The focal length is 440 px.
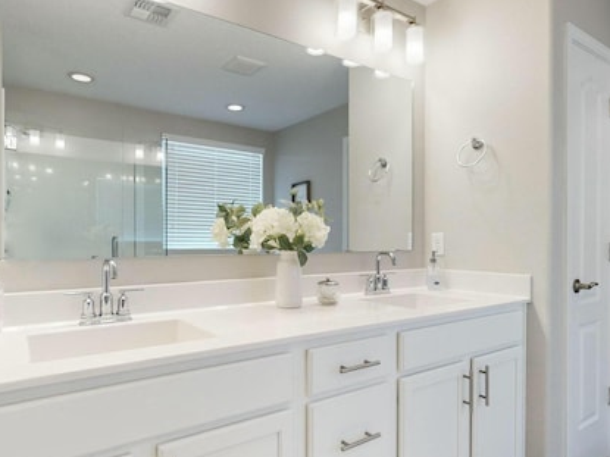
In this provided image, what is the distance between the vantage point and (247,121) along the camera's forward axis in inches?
72.3

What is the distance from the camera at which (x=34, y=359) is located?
1214 millimetres

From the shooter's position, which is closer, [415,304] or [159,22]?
[159,22]

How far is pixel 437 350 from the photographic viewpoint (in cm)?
153

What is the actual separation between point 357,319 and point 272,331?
31cm

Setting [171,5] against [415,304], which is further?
[415,304]

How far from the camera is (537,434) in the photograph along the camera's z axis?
6.01 feet

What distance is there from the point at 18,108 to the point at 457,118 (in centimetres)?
186

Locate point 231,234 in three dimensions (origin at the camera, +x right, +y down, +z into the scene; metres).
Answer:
(-0.29, 0.02, 1.73)

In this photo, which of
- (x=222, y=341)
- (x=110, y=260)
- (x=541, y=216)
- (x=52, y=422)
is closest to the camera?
(x=52, y=422)

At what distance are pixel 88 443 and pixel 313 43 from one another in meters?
1.73

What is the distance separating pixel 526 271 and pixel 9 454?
1.88m

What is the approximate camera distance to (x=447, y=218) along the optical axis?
7.38 feet

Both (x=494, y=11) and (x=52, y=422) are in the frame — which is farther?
(x=494, y=11)

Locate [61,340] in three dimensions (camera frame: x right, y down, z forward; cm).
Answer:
(-69, 32, 127)

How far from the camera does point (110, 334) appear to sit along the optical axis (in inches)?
53.2

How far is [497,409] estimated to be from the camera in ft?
5.64

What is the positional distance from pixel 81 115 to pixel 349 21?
3.96 feet

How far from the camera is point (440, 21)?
233 cm

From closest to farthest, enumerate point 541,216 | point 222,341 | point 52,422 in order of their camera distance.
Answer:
point 52,422 → point 222,341 → point 541,216

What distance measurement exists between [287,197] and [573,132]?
52.6 inches

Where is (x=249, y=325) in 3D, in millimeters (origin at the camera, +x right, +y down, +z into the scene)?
(-169, 298, 1346)

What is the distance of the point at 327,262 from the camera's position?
2.04 metres
